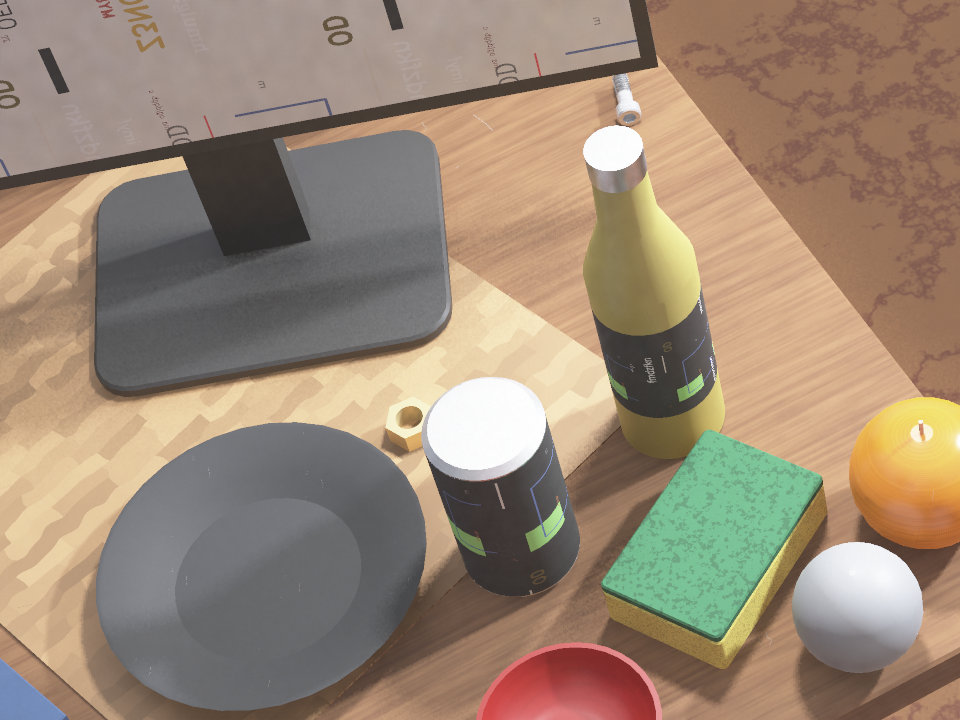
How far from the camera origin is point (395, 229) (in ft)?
5.312

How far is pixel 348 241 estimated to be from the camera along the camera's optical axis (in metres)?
1.620

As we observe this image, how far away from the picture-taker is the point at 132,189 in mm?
1681

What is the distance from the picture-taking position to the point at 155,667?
1451mm

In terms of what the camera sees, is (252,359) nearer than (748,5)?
Yes

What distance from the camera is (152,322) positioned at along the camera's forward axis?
1.611 m

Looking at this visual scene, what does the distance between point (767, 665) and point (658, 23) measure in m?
1.546

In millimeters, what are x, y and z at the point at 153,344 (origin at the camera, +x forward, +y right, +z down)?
(1600, -197, -9)

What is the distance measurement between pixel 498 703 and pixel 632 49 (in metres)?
0.380

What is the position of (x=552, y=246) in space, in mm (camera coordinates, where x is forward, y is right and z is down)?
(1602, 44, -69)

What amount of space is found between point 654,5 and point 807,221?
1.173ft

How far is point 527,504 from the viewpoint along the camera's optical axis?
1.387 m

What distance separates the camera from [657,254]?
4.491 feet

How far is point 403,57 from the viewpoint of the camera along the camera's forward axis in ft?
4.902

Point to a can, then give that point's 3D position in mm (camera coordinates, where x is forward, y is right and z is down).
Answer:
[501,486], at (1367, 11, 65)

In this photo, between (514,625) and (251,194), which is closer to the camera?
(514,625)

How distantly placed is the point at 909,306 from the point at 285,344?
112.1 centimetres

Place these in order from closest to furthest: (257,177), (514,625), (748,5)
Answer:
(514,625), (257,177), (748,5)

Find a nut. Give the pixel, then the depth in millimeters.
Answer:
[402, 417], 1536 millimeters
